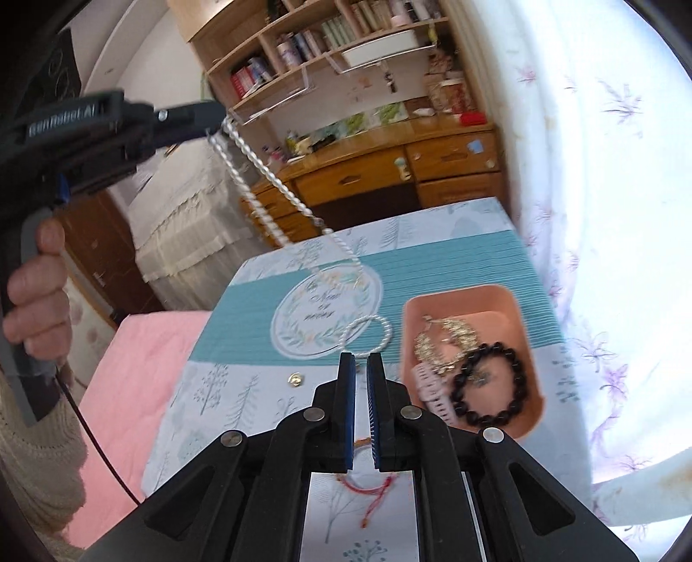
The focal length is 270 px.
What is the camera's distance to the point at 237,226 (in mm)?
1301

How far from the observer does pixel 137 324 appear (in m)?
1.23

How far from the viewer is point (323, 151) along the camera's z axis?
1.19m

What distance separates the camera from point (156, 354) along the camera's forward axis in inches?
34.02

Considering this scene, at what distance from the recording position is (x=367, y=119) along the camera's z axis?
4.075ft

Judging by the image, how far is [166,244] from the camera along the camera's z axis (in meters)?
1.47

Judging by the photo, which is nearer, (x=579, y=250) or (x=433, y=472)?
(x=433, y=472)

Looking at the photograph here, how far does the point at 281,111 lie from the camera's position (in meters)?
1.28

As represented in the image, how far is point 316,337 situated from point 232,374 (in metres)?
0.17

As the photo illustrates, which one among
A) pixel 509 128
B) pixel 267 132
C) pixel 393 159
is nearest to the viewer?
pixel 509 128

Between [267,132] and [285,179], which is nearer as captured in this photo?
[285,179]

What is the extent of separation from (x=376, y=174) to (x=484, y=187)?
0.42m

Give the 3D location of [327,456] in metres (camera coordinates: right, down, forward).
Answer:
(-0.009, 0.046, 0.067)

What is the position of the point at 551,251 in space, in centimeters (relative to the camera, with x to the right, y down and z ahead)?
(42.7, -10.1, 46.1)

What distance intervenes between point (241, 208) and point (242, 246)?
0.704ft

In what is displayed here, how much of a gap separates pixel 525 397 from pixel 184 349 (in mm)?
984

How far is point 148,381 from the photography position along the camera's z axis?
0.76 metres

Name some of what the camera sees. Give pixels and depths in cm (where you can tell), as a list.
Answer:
- wooden desk (389, 172): 92.8 cm
- gold chain (445, 341)
- table (207, 389): 40.6 cm
- white band (432, 399)
- black bead bracelet (491, 382)
- pink tray (475, 320): 30.3 cm
